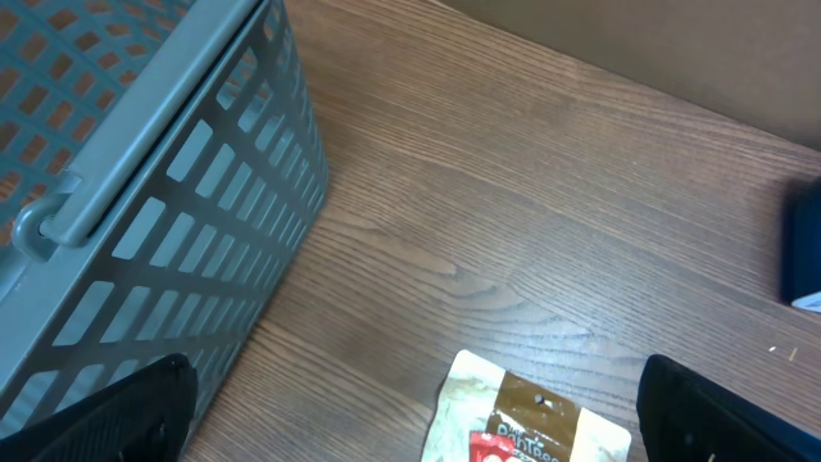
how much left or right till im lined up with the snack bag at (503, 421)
75 mm right
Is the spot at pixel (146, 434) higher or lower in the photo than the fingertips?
lower
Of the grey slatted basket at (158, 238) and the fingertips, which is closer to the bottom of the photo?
the fingertips
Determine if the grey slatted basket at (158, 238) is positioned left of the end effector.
yes
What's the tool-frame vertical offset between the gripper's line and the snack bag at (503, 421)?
218 mm down
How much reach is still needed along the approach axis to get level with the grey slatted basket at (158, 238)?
about 86 mm
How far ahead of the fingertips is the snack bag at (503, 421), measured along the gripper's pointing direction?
about 168 mm
